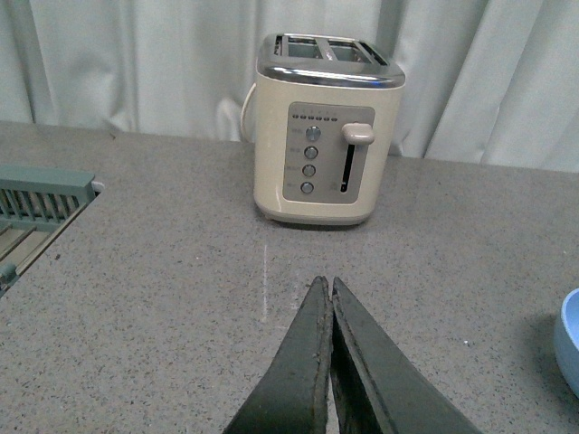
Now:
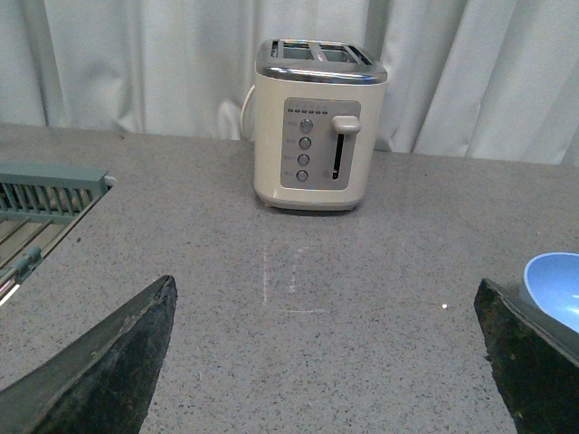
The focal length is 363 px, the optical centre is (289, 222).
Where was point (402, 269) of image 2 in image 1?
[416, 296]
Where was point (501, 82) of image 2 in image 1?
[523, 84]
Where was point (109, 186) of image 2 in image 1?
[97, 192]
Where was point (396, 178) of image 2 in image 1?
[407, 187]
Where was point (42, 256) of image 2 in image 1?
[18, 274]
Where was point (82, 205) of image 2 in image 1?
[68, 211]
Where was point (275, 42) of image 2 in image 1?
[279, 36]
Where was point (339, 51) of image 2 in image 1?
[349, 48]
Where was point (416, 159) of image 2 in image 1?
[428, 165]
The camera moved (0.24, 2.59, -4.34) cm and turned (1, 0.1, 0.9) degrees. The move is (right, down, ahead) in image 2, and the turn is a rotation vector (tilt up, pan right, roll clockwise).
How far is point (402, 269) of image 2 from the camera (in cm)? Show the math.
In image 1: (416, 296)
Lens distortion: small
With the camera's turn undone = (416, 296) rotated by (-1, -0.1, -0.9) degrees = (417, 301)
Shift in y = 301 - 269 = 32 px
Pixels from centre = 301 - 222 = 79 px
Depth = (focal length * move down - pixels from centre * move ahead) / shift = (363 * 2.59 - 79 * (-4.34)) / 32 = (940.17 - (-342.86)) / 32 = 1283.03 / 32 = 40.1 cm
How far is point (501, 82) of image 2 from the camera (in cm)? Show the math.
In image 1: (523, 84)
Lens distortion: small
With the camera's turn undone = (523, 84) rotated by (-1, -0.1, -0.9) degrees = (518, 88)
Shift in x = 518 - 501 = 17 px
Pixels from centre = 518 - 289 = 229 px
Depth = (focal length * move right - pixels from centre * move ahead) / shift = (363 * 0.24 - 229 * (-4.34)) / 17 = (87.12 - (-993.86)) / 17 = 1080.98 / 17 = 63.6 cm
